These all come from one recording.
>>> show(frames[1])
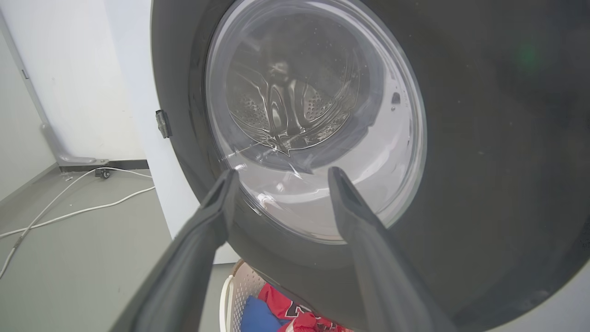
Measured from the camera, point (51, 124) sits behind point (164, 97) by 55.7 centimetres.
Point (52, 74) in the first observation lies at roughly 82.9 centimetres from the camera.
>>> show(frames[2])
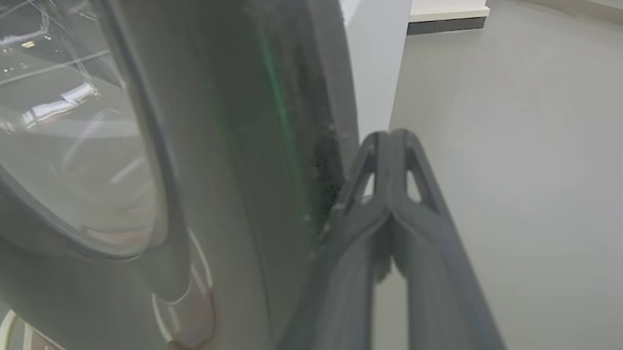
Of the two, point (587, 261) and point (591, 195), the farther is point (591, 195).
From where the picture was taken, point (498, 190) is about 83.2 centimetres away.
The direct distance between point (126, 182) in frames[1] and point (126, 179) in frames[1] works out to 3.3 centimetres.
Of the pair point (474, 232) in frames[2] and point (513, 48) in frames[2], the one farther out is point (513, 48) in frames[2].
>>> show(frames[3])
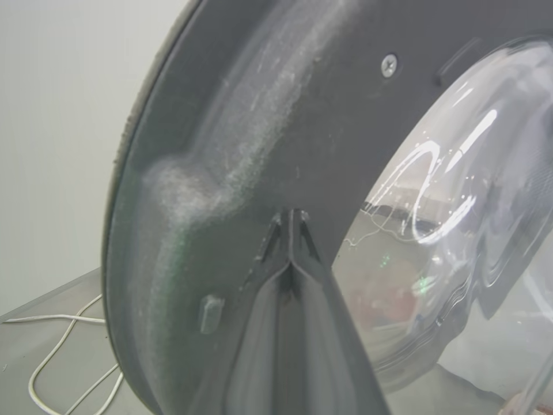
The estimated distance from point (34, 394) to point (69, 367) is 7.2 centimetres.
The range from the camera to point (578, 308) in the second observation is 64.9 centimetres.
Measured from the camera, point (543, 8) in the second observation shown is 153.6 centimetres away.
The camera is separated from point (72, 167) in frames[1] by 100.9 centimetres.
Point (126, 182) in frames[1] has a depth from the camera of 99.4 centimetres.
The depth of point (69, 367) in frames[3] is 65.2 centimetres.
